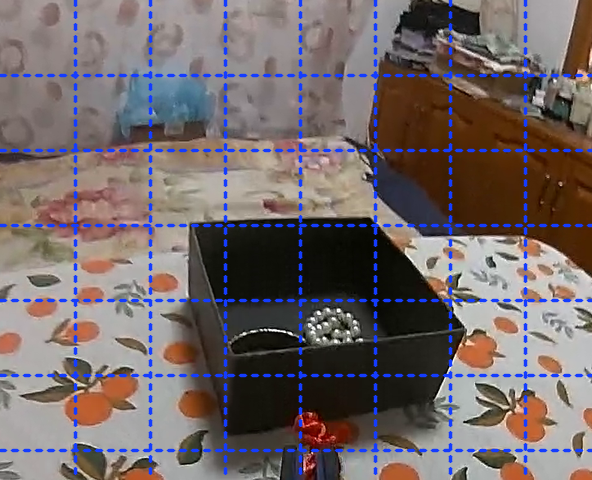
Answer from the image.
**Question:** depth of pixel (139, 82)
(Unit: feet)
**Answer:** It's 6.4 ft away.

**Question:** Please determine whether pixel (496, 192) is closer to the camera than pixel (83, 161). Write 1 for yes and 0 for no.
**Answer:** 0

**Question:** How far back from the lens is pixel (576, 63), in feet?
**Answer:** Its depth is about 5.7 ft.

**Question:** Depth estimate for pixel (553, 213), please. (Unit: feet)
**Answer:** Depth: 4.8 ft.

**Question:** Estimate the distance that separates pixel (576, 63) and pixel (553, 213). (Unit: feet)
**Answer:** I get 2.6 ft.

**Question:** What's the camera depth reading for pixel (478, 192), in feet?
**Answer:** The depth is 5.8 ft.

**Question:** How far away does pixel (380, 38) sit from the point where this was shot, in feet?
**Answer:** Pixel (380, 38) sits about 7.4 ft away.

